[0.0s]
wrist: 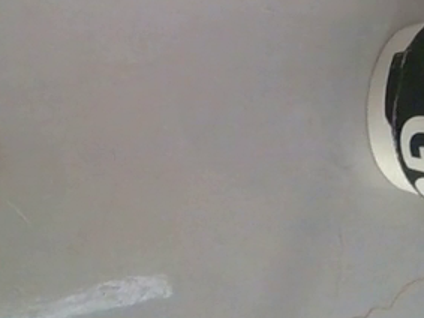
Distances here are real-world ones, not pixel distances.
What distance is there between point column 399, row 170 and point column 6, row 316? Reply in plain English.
5.0 inches
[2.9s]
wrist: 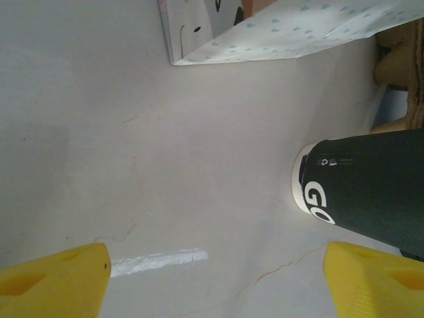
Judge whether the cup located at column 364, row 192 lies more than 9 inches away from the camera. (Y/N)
N.
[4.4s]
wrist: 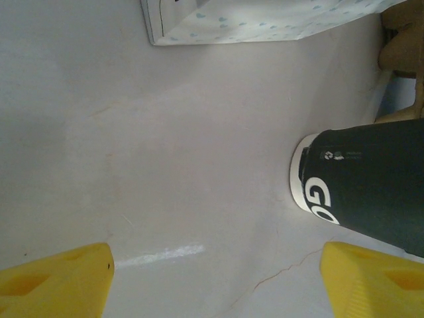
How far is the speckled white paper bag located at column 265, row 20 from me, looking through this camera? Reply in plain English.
That's 4.3 inches.
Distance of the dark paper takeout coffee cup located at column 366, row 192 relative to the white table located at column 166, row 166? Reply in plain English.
Straight line: 4.1 inches.
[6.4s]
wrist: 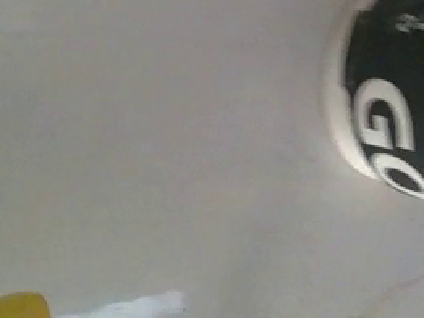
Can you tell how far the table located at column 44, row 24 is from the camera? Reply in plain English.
I'd estimate 5.1 inches.
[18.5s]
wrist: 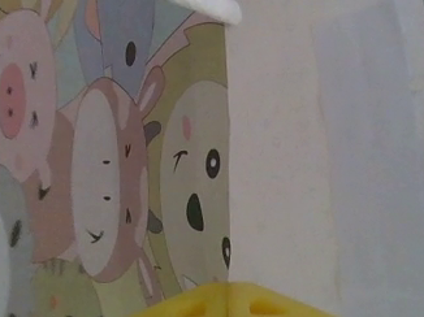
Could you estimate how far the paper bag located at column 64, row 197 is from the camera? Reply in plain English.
Its depth is about 6.2 inches.
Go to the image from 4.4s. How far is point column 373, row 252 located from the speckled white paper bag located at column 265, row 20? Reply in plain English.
It comes to 3.8 inches.
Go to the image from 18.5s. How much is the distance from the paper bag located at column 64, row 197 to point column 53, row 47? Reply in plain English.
Roughly 1.9 inches in a straight line.
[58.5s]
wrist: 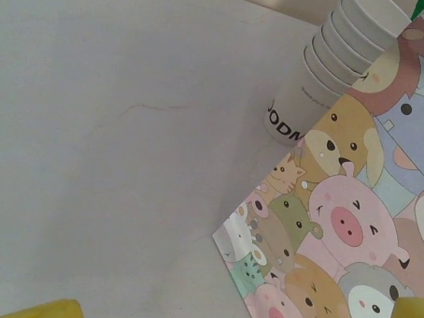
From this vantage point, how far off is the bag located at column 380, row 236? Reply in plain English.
8.1 inches, roughly.
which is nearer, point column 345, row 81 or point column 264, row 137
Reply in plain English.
Point column 345, row 81 is closer.
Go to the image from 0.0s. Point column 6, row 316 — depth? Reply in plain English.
I'd say 5.1 inches.
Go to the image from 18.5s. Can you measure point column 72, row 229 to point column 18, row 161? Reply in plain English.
That's roughly 1.6 inches.
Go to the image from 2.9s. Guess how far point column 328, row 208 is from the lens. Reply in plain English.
The camera is 7.0 inches from point column 328, row 208.
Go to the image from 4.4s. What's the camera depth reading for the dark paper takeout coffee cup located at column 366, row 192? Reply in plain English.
Roughly 5.3 inches.
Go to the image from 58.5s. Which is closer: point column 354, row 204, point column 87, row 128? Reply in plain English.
The nearer one is point column 354, row 204.
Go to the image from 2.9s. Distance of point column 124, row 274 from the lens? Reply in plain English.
Estimated at 5.3 inches.
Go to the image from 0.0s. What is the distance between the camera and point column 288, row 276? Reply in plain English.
About 7.2 inches from the camera.
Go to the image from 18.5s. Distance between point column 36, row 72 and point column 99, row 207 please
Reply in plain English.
It comes to 2.3 inches.
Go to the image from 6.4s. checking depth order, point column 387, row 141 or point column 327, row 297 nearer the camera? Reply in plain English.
Point column 387, row 141.
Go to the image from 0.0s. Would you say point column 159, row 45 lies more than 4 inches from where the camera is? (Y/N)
Y.
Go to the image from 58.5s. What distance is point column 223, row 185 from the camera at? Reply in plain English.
Approximately 16.0 inches.
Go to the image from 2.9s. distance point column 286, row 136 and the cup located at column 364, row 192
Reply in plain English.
Looks like 2.7 inches.
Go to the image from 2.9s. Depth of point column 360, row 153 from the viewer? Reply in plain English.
Estimated at 6.3 inches.
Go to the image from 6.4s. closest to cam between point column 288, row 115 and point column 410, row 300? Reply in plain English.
Pretty sure it's point column 288, row 115.
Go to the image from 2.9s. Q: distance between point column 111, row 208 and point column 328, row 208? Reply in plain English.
Around 5.5 inches.
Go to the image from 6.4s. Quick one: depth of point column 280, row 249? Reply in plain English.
6.9 inches.
